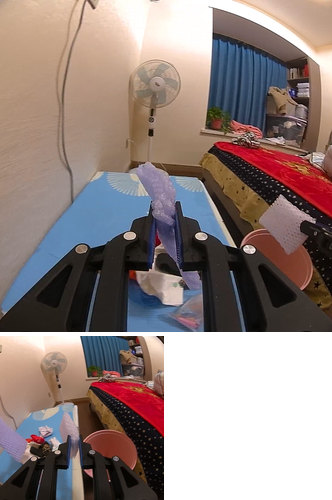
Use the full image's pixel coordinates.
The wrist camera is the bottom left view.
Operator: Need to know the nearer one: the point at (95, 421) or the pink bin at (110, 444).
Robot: The pink bin at (110, 444)
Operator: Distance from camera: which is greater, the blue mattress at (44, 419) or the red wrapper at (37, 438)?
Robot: The blue mattress
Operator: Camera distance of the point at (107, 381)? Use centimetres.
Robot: 90cm
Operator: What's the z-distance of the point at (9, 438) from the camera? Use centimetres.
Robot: 14cm
